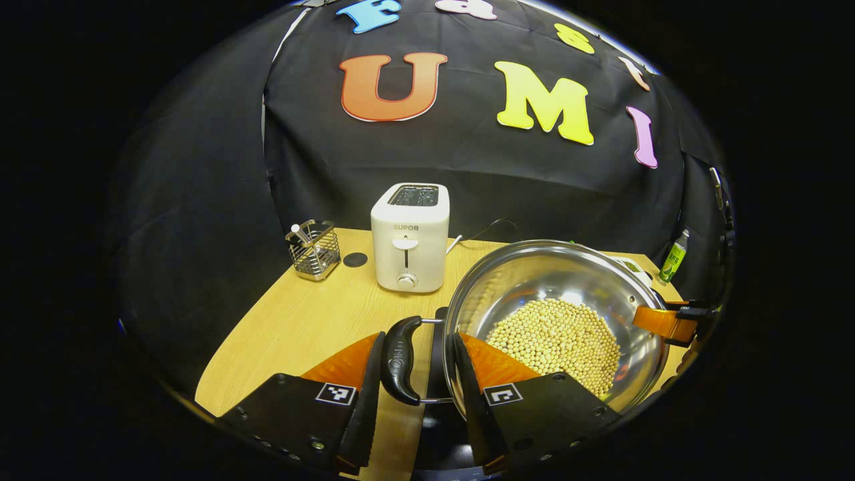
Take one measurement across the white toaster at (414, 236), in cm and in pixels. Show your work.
Actual size ≈ 10.7 cm
Opposite edges: (372, 234), (446, 239)
Size in pixels = √((446 - 372)² + (239 - 234)²) = 74 px
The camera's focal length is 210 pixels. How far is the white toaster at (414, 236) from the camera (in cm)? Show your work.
Depth = focal length × actual size / size in pixels = 210 × 10.7 / 74 = 30.4 cm
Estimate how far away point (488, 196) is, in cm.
55.6
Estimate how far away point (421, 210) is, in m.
0.303
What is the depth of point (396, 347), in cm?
11.5
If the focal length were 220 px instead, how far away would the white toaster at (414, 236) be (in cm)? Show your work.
Depth = focal length × actual size / size in pixels = 220 × 10.7 / 74 = 31.8 cm
